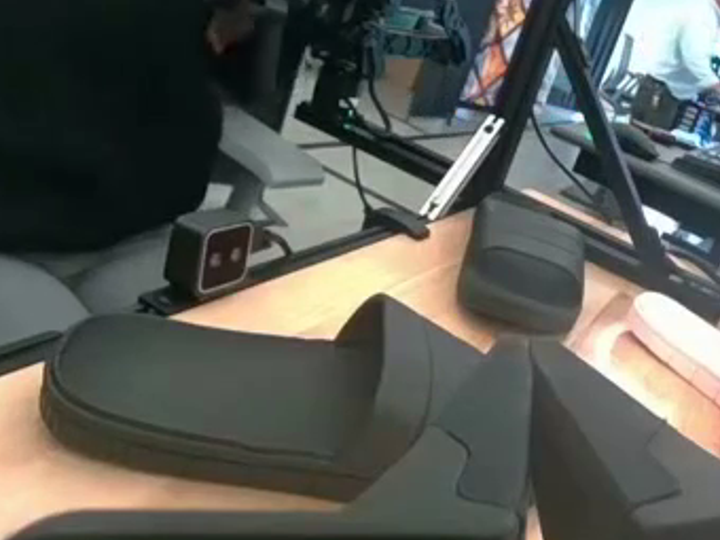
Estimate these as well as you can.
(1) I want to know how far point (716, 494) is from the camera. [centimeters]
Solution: approx. 6cm
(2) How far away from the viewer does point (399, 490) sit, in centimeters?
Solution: approx. 6cm
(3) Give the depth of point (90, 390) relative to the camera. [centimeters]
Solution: approx. 33cm
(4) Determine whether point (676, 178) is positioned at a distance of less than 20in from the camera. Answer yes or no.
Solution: no
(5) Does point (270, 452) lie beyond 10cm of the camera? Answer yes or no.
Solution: yes
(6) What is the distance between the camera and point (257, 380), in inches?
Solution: approx. 14in
